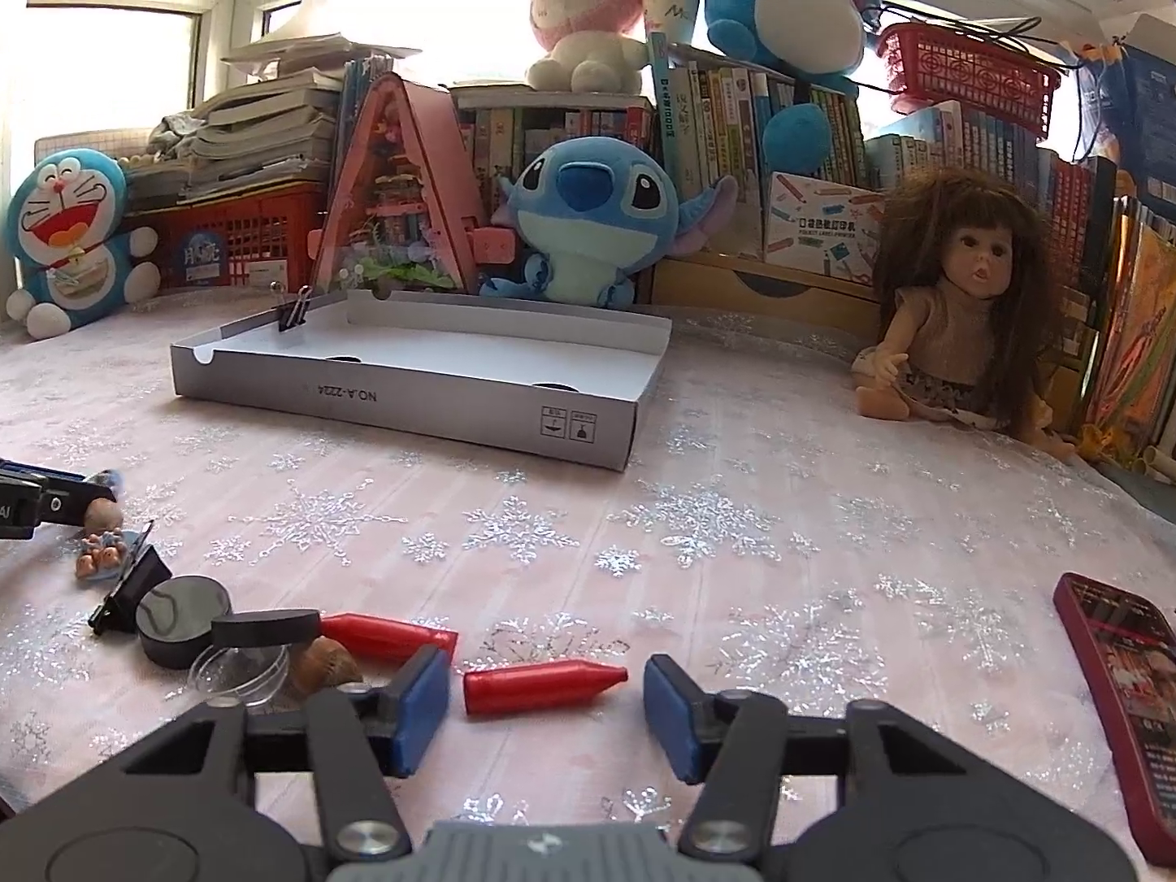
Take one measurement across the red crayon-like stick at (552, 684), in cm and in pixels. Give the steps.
Actual size: about 4.6 cm
Edges: (464, 696), (628, 674)
Apparent size = sqrt((628 - 464)^2 + (696 - 674)^2) = 165 px
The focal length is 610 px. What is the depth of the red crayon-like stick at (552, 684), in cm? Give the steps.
Depth = focal length * actual size / apparent size = 610 * 4.6 / 165 = 17.0 cm
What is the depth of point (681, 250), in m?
0.506
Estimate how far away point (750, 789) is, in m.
0.065
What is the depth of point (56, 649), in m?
0.151
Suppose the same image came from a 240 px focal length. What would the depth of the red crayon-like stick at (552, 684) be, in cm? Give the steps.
Depth = focal length * actual size / apparent size = 240 * 4.6 / 165 = 6.7 cm
